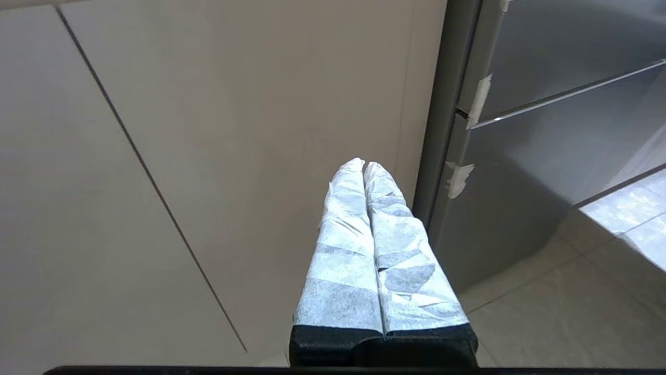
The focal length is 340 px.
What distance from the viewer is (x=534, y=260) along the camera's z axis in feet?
4.22

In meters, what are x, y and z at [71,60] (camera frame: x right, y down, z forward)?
(-0.301, -0.148, 0.383)

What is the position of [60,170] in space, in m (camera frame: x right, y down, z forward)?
(-0.378, -0.027, 0.461)

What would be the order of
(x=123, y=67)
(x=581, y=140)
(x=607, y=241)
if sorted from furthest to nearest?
(x=607, y=241) → (x=581, y=140) → (x=123, y=67)

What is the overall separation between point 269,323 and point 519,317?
847 millimetres

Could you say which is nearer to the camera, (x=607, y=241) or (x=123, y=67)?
(x=123, y=67)

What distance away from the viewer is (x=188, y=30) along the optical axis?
41.2 cm

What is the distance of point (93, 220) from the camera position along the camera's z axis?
53.5cm

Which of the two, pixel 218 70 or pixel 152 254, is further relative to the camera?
pixel 152 254

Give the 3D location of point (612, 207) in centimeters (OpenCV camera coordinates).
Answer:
(119.4, 7.8, 143.9)

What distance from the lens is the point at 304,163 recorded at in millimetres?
640

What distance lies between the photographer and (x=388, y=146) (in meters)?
0.71

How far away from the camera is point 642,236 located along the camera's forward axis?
52.97 inches

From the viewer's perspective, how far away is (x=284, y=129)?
1.869 feet

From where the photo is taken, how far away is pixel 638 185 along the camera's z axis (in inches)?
59.67

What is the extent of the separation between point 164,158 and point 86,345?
0.53 meters

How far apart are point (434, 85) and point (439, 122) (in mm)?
81

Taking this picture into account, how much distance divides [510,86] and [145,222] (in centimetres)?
68.7

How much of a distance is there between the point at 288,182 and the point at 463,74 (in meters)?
0.38

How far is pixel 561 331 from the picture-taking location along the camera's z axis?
3.676ft

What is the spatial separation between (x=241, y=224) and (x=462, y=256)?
0.67 meters

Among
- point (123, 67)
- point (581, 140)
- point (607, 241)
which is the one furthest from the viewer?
point (607, 241)

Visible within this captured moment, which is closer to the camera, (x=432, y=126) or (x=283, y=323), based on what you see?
(x=432, y=126)
